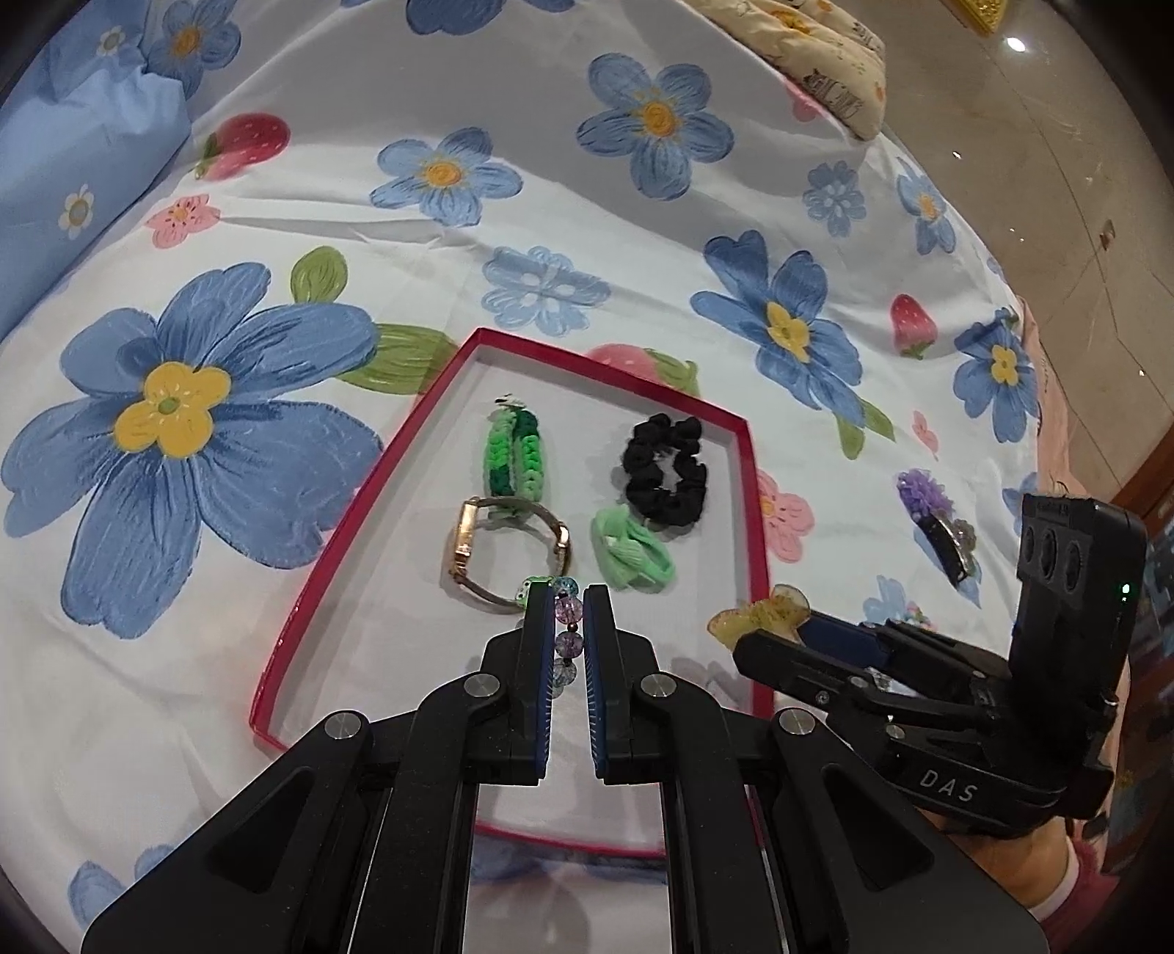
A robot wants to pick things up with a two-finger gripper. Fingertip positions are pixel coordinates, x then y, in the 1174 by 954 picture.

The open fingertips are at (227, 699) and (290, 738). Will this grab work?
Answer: No

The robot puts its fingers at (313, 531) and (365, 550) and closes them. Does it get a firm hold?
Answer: Yes

